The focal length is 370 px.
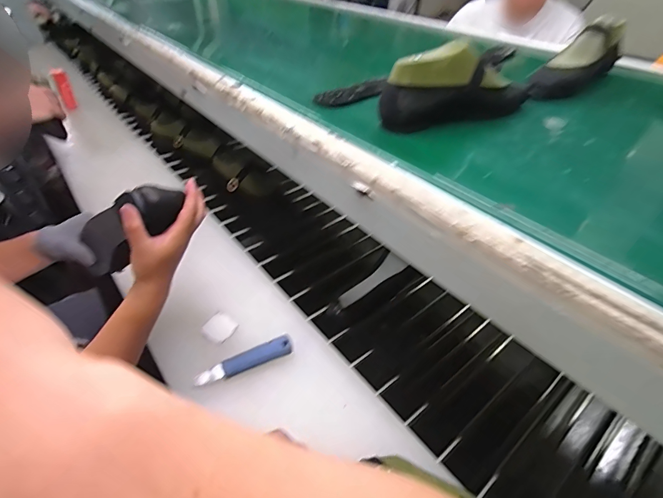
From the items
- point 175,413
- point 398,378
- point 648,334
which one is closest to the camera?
point 175,413

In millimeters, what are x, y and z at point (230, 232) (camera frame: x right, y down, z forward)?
(-255, -43, 931)

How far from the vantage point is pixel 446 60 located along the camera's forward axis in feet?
1.642

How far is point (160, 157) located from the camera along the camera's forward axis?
1.205 meters

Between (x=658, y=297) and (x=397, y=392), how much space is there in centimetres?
41.5

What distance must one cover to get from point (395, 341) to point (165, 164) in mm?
946

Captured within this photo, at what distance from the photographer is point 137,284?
499 millimetres

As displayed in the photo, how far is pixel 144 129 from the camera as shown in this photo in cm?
131.5

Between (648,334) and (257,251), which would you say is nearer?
(648,334)

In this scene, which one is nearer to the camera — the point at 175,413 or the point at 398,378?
the point at 175,413

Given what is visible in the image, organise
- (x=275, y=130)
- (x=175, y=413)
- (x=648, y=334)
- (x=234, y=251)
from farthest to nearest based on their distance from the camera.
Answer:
(x=234, y=251) → (x=275, y=130) → (x=648, y=334) → (x=175, y=413)

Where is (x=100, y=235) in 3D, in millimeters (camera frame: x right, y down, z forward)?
(-373, -22, 588)

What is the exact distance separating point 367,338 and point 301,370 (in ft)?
0.497

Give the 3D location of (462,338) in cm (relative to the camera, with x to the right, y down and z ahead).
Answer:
(23.5, 15.9, 68.4)

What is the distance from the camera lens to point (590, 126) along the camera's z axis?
566 mm

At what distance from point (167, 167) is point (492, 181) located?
1067mm

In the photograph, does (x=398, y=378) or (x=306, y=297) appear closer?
(x=398, y=378)

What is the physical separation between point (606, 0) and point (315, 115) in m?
2.119

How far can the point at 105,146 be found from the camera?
3.558 feet

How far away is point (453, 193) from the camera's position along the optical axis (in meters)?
0.411

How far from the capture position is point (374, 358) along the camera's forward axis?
0.682 m

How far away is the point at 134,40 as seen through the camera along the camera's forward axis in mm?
969

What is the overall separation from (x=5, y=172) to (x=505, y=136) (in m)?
1.653
